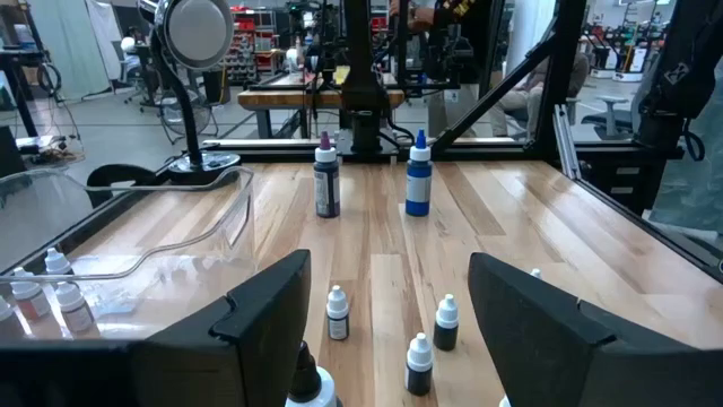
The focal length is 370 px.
### How much more forward travel do the fingers need to be level with the larger bottle near (306, 386) (m)?
roughly 0.038 m

### lateral offset of the larger bottle near (306, 386) from the gripper fingers (m)?
0.038 m left

### Is moving up or moving down in the wrist cam view what aims the gripper at the larger bottle near (306, 386)?
down

